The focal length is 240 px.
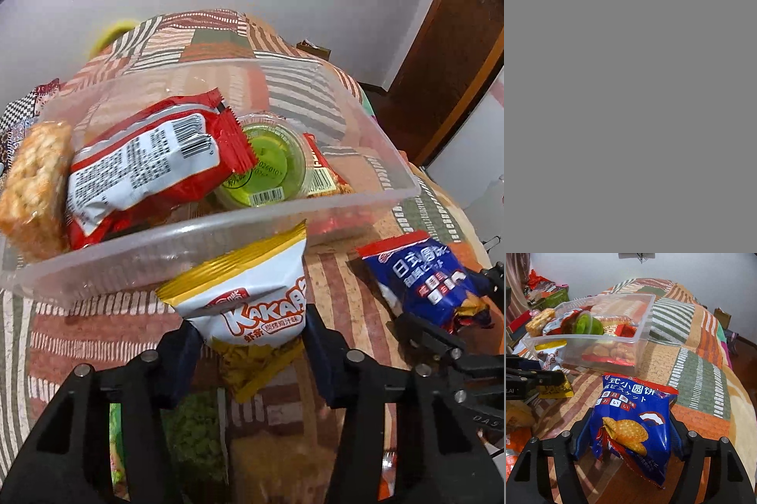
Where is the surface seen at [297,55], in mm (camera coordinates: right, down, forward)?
(82, -362, 324)

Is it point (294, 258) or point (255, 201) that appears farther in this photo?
point (255, 201)

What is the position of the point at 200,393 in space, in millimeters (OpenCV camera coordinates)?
(-29, 79, 114)

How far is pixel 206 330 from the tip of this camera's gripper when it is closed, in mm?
39

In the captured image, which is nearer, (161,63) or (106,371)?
(106,371)

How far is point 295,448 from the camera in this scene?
10.1 cm

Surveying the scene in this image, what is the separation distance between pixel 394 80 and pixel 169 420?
2.51 m

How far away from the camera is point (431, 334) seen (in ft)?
0.35

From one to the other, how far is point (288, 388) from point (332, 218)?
10.2 cm

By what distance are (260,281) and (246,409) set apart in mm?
81

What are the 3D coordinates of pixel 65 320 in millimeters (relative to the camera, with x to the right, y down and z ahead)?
(-138, 51, 132)

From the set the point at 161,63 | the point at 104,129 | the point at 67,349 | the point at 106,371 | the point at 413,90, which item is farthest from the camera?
the point at 413,90

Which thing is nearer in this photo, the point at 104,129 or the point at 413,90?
the point at 104,129

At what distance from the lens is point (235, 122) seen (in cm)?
11.3

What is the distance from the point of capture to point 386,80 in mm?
1524

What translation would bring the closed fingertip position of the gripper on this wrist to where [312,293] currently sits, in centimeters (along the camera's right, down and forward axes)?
(3.9, -0.6, 2.2)

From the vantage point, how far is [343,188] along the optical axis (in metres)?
0.16

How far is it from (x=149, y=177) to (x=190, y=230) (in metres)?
0.03

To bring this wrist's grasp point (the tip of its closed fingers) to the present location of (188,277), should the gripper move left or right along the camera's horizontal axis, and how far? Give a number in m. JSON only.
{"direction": "left", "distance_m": 0.025}

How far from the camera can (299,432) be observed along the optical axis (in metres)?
0.11

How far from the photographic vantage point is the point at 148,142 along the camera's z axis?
0.332 ft

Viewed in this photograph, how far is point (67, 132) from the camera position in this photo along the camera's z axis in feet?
0.31

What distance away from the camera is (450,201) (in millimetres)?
249

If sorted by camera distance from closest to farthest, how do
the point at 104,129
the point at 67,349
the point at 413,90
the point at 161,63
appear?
the point at 67,349
the point at 104,129
the point at 161,63
the point at 413,90

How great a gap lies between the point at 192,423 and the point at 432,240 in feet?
0.67

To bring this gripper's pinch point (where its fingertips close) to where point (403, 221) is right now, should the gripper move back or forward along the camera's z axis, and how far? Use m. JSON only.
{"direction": "forward", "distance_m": 0.069}

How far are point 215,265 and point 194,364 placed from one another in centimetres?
4.3
